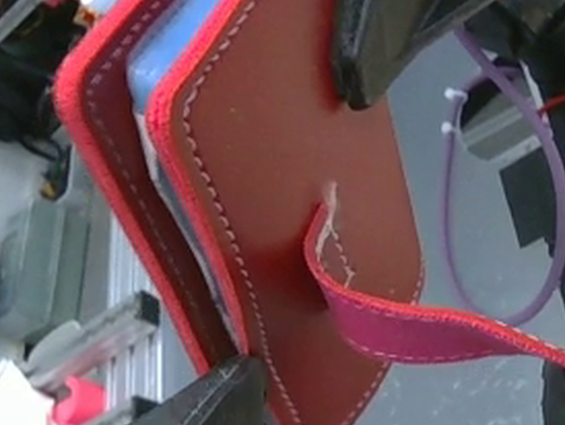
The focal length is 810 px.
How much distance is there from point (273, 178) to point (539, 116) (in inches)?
17.55

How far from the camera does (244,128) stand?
12.0cm

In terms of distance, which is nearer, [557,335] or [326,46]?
[326,46]

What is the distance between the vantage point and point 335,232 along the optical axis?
5.77 inches

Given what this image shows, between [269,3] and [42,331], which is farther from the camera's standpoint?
[42,331]

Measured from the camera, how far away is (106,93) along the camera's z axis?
10.7 cm

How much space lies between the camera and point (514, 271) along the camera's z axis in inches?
20.11

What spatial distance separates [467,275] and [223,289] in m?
0.435

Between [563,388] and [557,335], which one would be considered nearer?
[563,388]

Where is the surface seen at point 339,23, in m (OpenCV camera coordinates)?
(0.011, -0.034, 0.149)

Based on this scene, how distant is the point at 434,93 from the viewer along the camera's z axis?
63.1cm

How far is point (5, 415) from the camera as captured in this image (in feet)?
2.829

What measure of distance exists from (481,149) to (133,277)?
418mm

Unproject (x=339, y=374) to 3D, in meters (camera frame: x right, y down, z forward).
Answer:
(0.011, 0.031, 0.156)

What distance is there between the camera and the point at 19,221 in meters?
2.745

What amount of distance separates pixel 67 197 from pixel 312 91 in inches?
104.90

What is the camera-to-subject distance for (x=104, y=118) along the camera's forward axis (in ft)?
0.350
